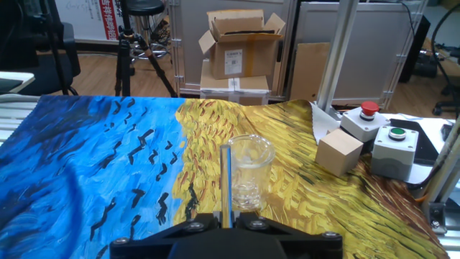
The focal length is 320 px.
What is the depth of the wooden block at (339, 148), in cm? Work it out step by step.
Physical size ~ 7.9 cm
Edge pixels: (327, 170), (348, 134)
Apparent size = sqrt((348 - 327)**2 + (170 - 134)**2) = 42 px
Depth = focal length * physical size / apparent size = 320 * 7.9 / 42 = 60.2 cm
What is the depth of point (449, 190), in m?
0.54
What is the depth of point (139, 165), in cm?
63.1
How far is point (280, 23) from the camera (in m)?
1.70
